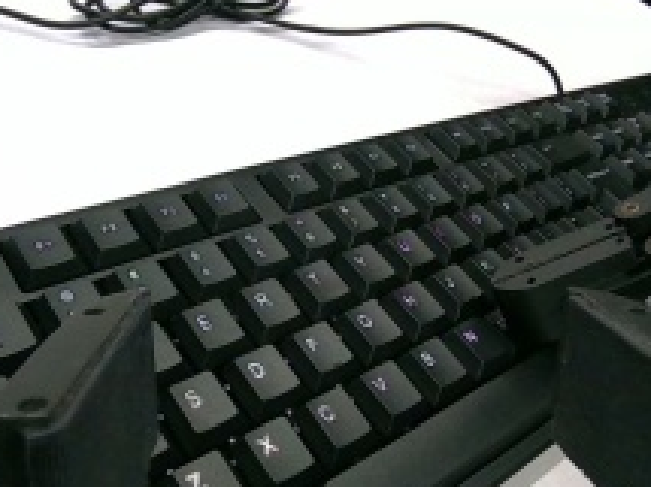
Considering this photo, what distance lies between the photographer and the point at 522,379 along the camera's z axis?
193mm

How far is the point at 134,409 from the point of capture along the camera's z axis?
90mm

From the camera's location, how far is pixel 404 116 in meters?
0.323

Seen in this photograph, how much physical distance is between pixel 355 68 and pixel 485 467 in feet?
0.750

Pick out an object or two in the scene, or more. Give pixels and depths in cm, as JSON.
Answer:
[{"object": "keyboard", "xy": [301, 228], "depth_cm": 20.8}]

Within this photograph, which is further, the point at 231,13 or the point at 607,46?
the point at 607,46

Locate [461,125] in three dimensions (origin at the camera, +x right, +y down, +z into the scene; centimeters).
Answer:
(5.7, -5.0, 28.4)

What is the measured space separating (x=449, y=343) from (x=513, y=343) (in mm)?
21

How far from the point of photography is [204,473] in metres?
0.144

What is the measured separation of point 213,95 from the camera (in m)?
0.290

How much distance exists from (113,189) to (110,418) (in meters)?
0.163

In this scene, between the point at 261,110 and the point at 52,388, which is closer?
the point at 52,388

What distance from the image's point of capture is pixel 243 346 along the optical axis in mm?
174

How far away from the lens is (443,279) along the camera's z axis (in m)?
0.211

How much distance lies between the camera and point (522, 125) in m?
0.298

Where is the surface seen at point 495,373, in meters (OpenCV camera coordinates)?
(0.051, 0.040, 0.198)

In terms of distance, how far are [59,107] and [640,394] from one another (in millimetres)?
235

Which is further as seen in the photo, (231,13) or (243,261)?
(231,13)
